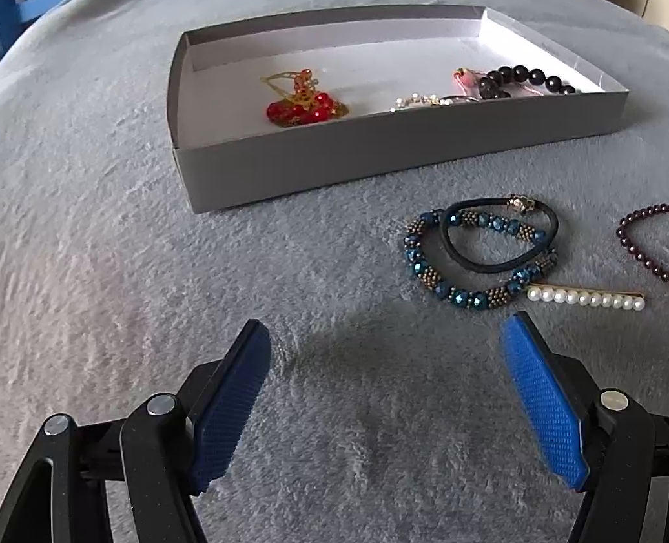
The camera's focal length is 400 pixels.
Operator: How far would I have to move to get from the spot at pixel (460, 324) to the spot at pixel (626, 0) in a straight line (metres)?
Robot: about 1.772 metres
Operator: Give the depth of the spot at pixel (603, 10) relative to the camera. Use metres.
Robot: about 0.580 metres
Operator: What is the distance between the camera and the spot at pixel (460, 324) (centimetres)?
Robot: about 13.7 centimetres
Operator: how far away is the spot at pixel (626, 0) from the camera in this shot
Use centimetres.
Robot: about 99.1 centimetres
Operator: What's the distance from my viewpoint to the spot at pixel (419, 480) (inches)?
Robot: about 4.0 inches
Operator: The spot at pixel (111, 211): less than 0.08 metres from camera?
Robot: no
